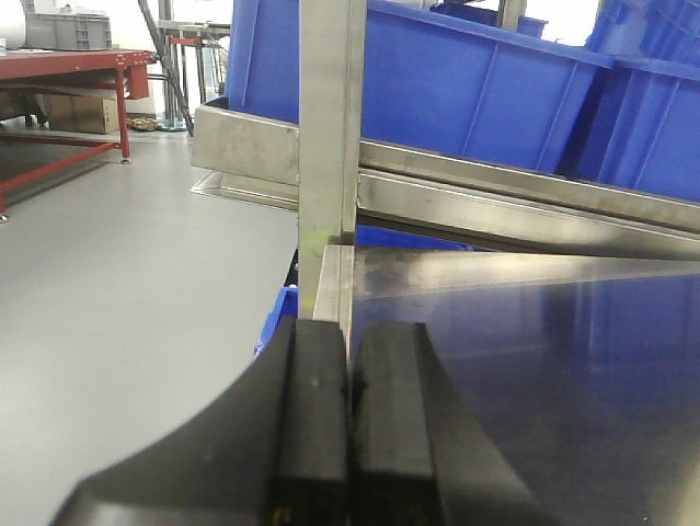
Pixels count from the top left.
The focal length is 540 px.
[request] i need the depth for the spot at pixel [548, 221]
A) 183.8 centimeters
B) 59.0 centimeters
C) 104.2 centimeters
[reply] B
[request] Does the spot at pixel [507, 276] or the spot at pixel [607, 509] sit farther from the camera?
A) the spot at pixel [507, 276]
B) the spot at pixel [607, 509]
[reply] A
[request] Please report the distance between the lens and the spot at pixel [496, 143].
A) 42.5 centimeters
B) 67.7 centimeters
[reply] B
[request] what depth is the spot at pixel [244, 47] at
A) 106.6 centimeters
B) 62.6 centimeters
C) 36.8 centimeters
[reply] B
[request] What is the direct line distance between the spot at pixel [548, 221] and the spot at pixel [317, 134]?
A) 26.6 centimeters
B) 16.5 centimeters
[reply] A
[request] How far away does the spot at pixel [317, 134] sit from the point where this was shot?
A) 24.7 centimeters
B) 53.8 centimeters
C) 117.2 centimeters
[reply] B
